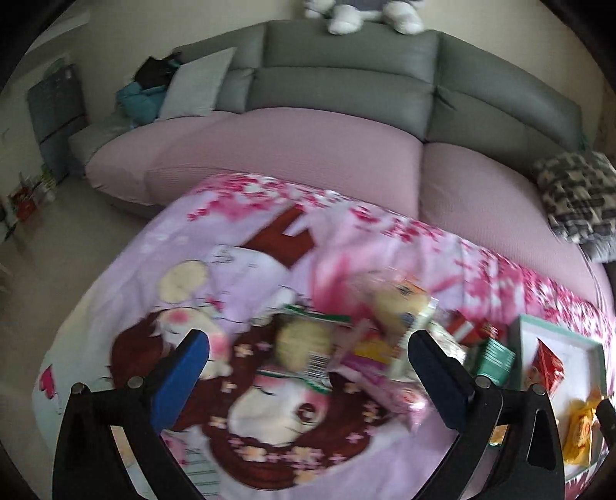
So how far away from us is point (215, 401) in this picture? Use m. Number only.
0.181
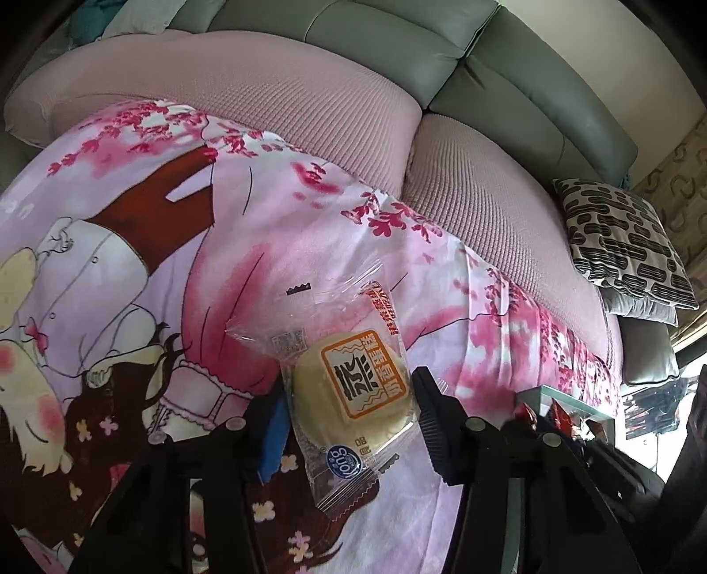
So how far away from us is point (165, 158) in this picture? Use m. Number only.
0.156
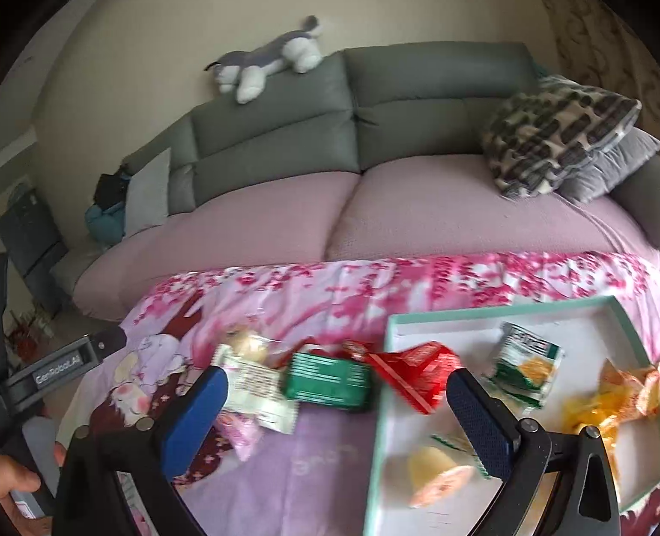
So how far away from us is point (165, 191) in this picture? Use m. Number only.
1.102
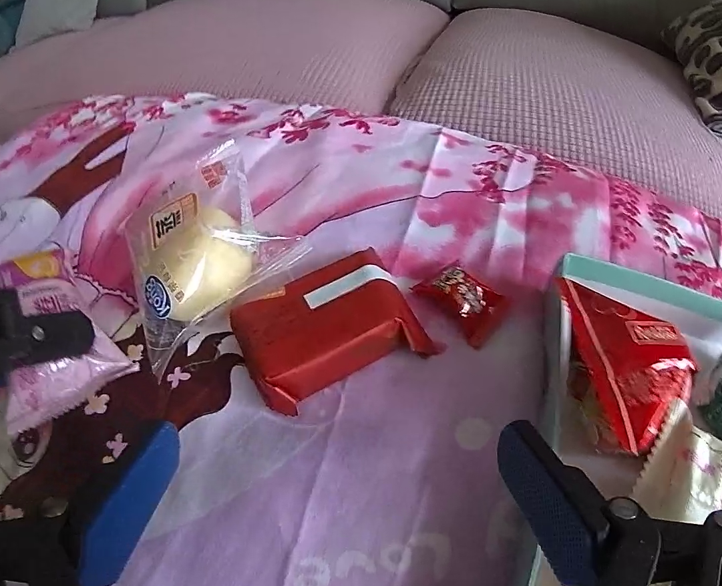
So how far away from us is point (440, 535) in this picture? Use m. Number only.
0.128
